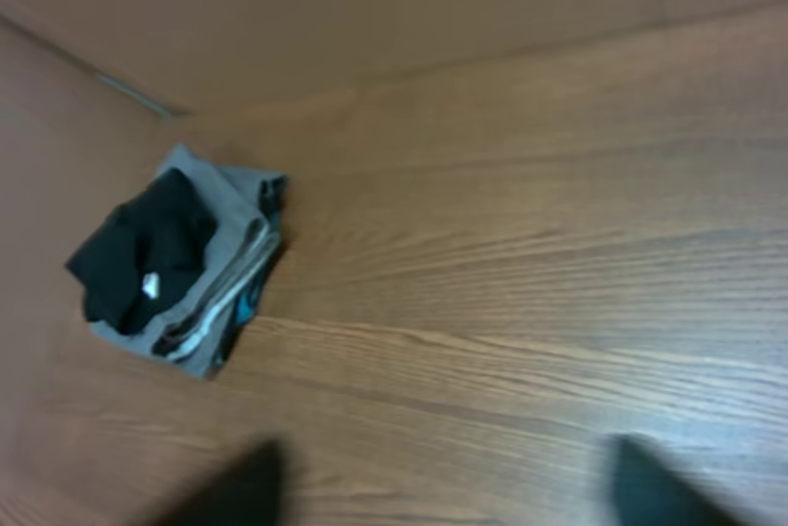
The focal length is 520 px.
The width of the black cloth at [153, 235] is 8.0 inches.
